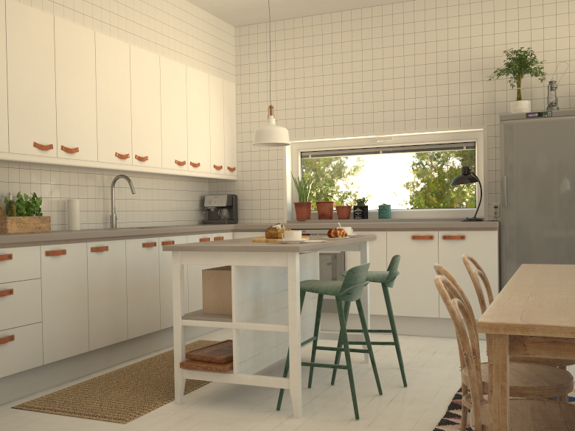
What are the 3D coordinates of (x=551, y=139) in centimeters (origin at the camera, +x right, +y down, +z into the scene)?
(198, -57, 495)

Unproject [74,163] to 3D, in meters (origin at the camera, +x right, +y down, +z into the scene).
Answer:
(-1.43, -0.35, 4.35)

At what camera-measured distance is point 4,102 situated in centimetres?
381

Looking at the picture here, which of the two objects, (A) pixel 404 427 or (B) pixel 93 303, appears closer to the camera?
(A) pixel 404 427

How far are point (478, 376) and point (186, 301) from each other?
343cm

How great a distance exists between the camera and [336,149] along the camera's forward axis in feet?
20.8

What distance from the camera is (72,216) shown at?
15.2ft

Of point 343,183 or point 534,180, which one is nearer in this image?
point 534,180

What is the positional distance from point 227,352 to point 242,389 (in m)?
0.35

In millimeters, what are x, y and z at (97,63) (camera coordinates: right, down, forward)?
(-1336, -1068, 4586)

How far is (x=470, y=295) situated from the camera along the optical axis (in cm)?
515

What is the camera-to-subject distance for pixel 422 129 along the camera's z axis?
5.84 metres

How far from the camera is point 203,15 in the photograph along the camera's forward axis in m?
5.98

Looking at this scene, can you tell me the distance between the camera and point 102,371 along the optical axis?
4277 millimetres

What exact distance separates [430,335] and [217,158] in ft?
8.27

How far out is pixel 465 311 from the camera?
207 cm

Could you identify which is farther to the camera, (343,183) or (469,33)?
(343,183)

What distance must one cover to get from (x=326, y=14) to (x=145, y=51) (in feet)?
6.29

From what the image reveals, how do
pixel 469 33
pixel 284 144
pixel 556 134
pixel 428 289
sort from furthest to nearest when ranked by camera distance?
pixel 469 33 → pixel 428 289 → pixel 556 134 → pixel 284 144

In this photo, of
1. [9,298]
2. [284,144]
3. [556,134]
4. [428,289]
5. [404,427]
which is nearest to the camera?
[404,427]

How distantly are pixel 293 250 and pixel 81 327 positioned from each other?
1.65 metres

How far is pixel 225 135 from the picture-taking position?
6.33 meters

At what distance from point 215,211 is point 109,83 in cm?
211
